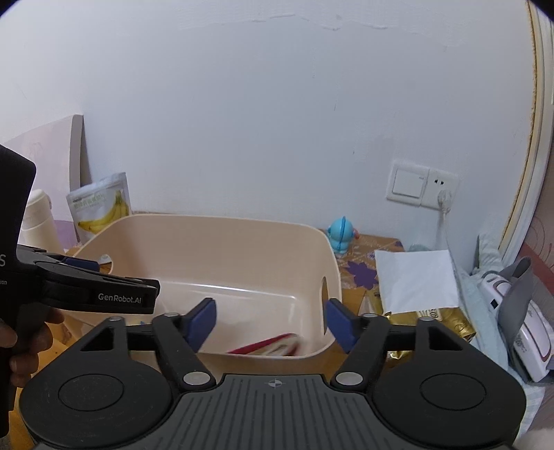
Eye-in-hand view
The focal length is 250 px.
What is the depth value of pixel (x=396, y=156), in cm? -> 47.3 cm or so.
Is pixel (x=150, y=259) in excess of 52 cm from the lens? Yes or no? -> no
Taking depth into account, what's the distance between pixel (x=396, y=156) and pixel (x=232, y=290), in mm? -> About 415 mm apart.
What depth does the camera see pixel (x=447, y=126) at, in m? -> Somewhere near 0.416 m.
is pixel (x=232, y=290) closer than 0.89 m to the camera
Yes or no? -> yes
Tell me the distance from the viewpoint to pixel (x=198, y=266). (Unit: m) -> 0.373 m.
